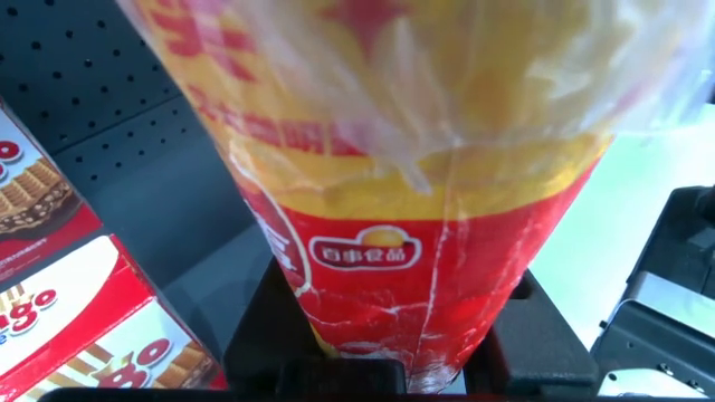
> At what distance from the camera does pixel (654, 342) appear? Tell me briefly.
Pixel (654, 342) appears at a camera distance of 0.411 metres.
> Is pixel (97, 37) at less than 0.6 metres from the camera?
yes
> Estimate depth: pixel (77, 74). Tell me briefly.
The range from the camera to pixel (77, 74) is 0.305 metres.
